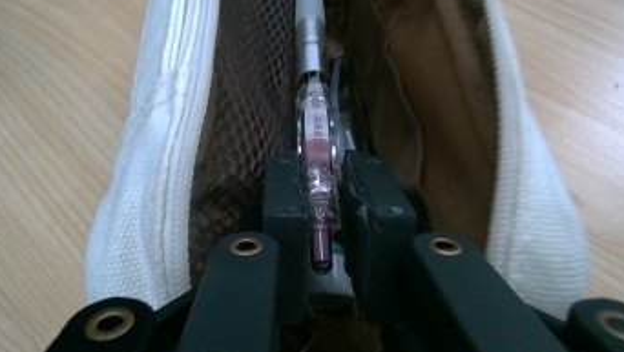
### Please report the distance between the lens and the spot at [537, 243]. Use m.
0.066 m

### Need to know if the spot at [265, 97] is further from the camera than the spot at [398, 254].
yes

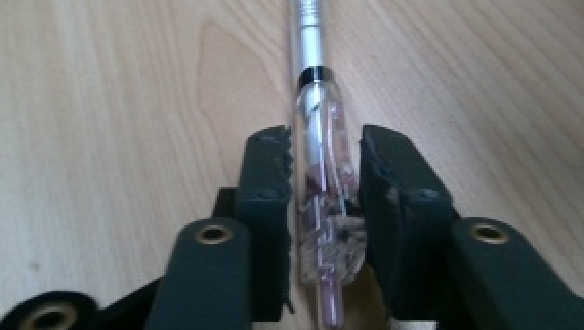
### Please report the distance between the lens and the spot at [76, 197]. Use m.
0.117 m

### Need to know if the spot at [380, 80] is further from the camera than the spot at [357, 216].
yes

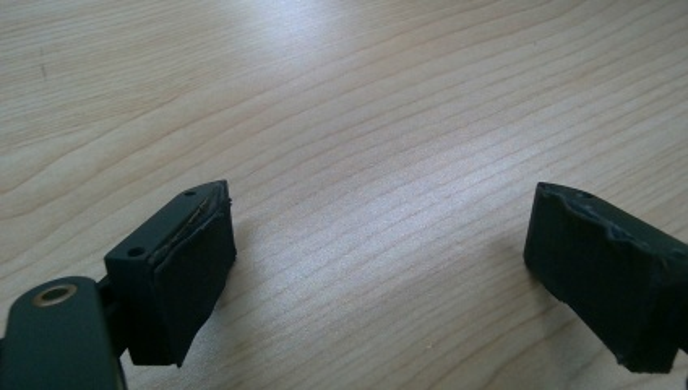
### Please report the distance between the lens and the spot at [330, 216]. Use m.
0.105 m

